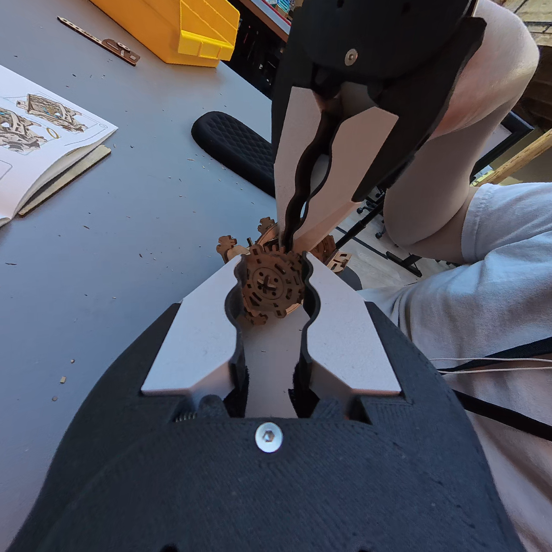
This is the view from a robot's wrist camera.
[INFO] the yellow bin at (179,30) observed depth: 0.347 metres
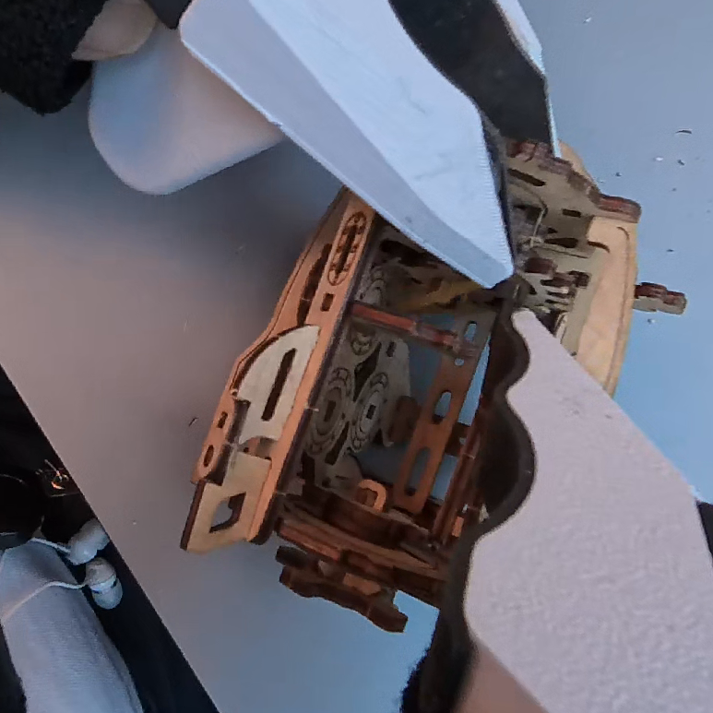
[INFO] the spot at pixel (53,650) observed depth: 0.233 metres
